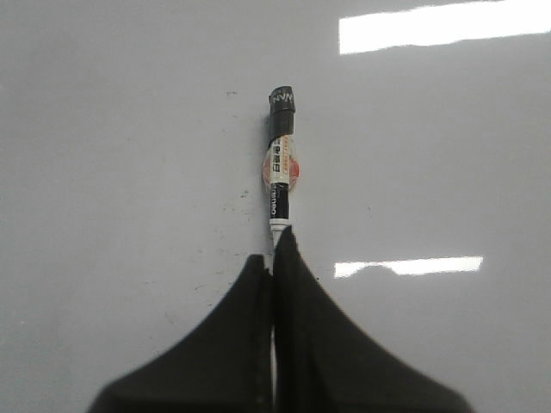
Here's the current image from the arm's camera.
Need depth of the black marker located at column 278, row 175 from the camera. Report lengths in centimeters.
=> It's about 32.5 cm away.
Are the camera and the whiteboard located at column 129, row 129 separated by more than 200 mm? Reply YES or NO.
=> YES
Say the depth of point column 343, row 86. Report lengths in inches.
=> It's 14.5 in away.
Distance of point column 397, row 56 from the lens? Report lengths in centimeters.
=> Somewhere near 37.1 cm.
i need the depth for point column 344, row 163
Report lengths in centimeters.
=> Maybe 35.1 cm.
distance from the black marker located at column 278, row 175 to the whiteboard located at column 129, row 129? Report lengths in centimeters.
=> roughly 14.4 cm
